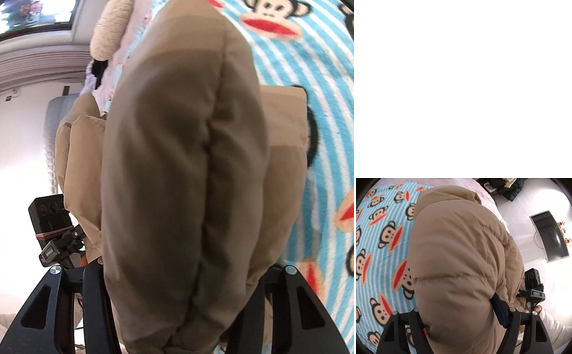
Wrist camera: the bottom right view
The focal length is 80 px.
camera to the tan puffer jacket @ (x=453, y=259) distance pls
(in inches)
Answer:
3.0 inches
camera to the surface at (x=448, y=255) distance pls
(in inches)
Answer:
3.0 inches
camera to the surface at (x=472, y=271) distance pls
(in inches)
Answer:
3.3 inches
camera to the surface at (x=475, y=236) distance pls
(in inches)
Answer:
3.7 inches
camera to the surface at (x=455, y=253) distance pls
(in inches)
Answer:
3.1 inches
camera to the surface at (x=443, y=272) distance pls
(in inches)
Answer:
2.9 inches
